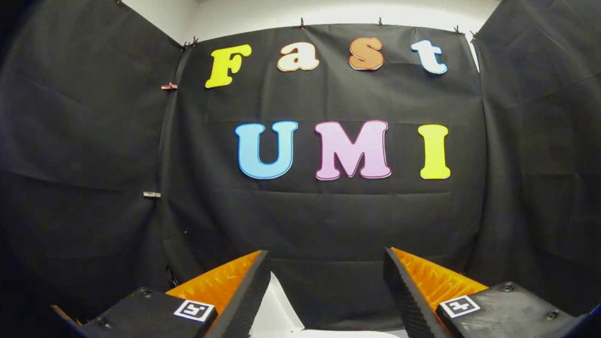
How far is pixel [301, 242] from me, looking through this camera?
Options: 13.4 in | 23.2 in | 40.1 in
40.1 in
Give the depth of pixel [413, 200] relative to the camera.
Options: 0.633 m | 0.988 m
0.988 m
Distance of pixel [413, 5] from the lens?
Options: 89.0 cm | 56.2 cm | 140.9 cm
140.9 cm
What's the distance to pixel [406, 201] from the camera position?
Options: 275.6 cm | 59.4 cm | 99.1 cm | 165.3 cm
99.1 cm
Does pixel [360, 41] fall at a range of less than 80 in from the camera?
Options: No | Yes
Yes
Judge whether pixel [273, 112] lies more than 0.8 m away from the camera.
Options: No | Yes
Yes
